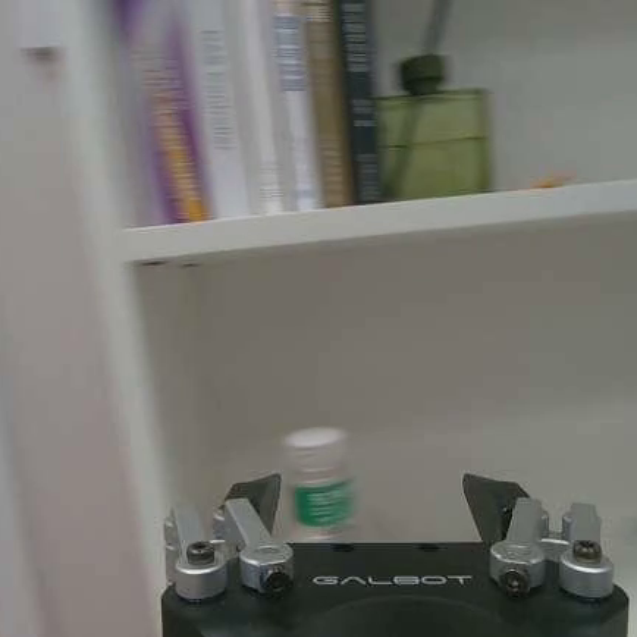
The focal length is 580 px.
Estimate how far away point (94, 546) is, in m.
0.59
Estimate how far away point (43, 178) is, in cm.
51.6
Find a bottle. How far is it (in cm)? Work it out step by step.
Location: (320, 480)
Edges: (291, 488), (352, 482)
Size in pixels = sqrt((352 - 291)^2 + (488 - 482)^2) = 61 px
Physical size: about 3.8 cm
Distance = focal length * physical size / size in pixels = 580 * 3.8 / 61 = 36.1 cm
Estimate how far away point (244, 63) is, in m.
0.34
